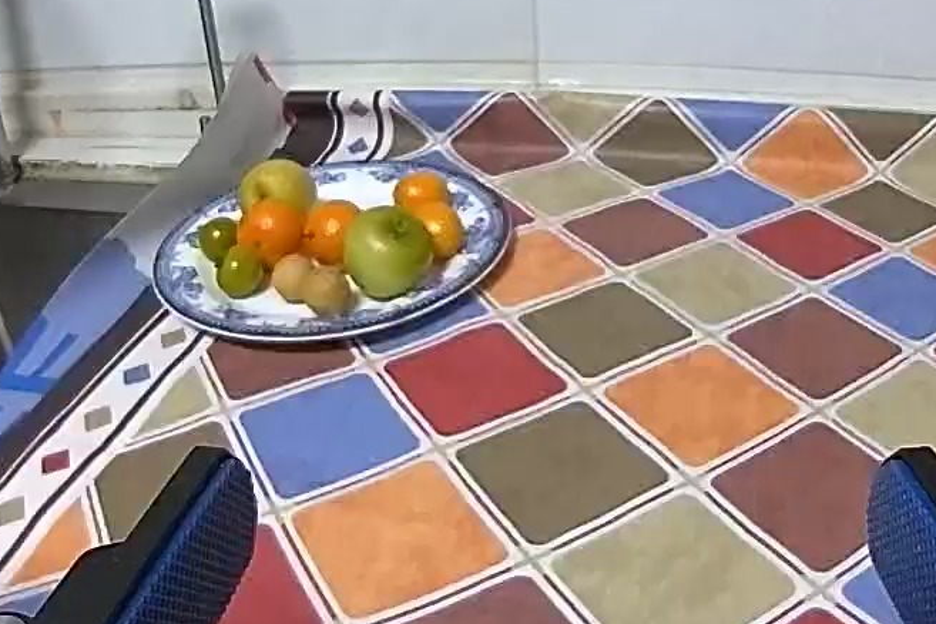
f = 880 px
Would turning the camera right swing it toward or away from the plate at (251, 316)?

Away from

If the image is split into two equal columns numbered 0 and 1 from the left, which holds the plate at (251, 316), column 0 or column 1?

Column 0

